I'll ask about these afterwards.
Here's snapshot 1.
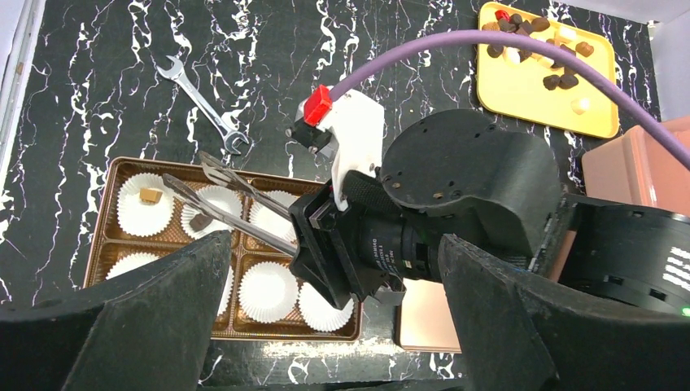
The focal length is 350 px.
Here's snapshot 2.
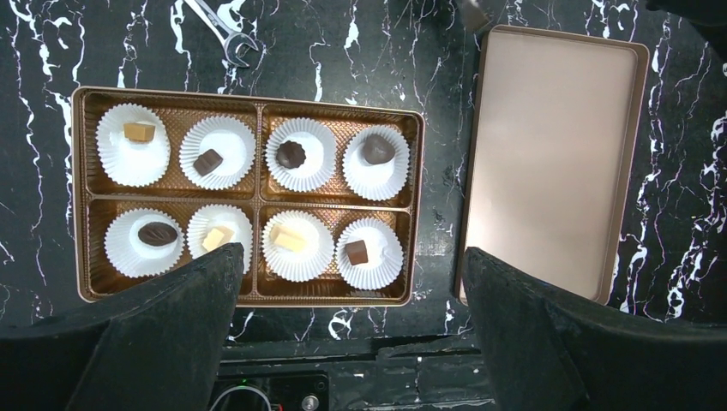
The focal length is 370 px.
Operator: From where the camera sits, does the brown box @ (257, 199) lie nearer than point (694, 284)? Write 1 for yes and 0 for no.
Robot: 1
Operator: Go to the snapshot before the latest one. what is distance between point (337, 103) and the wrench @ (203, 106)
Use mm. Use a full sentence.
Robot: The direct distance between point (337, 103) and the wrench @ (203, 106) works out to 356 mm.
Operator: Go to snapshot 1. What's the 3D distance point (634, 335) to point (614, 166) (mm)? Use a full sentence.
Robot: The 3D distance between point (634, 335) and point (614, 166) comes to 669 mm.
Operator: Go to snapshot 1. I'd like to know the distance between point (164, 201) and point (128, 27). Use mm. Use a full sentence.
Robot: In the real scene, point (164, 201) and point (128, 27) are separated by 264 mm, point to point.
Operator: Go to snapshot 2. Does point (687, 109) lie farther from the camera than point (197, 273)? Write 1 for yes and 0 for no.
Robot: 1
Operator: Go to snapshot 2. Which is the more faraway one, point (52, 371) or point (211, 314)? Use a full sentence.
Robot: As for point (52, 371) and point (211, 314), the farther away is point (211, 314).
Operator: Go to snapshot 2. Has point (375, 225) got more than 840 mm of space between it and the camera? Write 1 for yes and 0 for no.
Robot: 0
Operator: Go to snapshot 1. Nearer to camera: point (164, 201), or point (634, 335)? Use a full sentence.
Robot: Out of point (164, 201) and point (634, 335), closest to the camera is point (634, 335).
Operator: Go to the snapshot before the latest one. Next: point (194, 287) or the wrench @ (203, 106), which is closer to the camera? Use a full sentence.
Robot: Of point (194, 287) and the wrench @ (203, 106), the lower depth value goes to point (194, 287).
